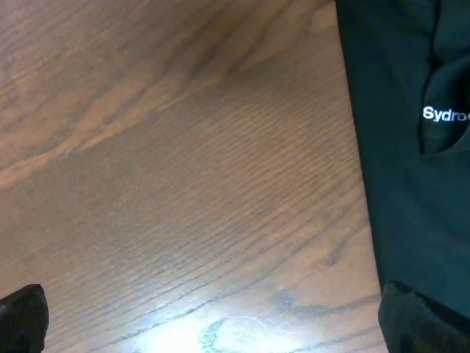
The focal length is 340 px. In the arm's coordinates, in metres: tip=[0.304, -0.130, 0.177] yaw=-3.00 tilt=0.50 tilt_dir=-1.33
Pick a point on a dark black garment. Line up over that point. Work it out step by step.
Dark black garment: pixel (446, 57)
Where the gripper would land: (223, 244)
Offset right in the image ≈ 0.171 m
Offset up in the image ≈ 0.147 m
Image right, in the arm's axes = (cos(yaw), sin(yaw)) = (cos(-3.00), sin(-3.00)) = (-0.990, -0.141)
Image up, in the arm's axes = (-sin(yaw), cos(yaw)) = (0.141, -0.990)
Move = offset right × image right + offset up × image up = 0.171 × (-0.990, -0.141) + 0.147 × (0.141, -0.990) = (-0.149, -0.170) m
Target = tip + move = (0.304, -0.130) + (-0.149, -0.170) = (0.155, -0.300) m
Distance to move = √((-0.149)² + (-0.170)²) = 0.226 m
Lined up before moving (within 0.02 m)? 0.226 ≥ 0.02, so no
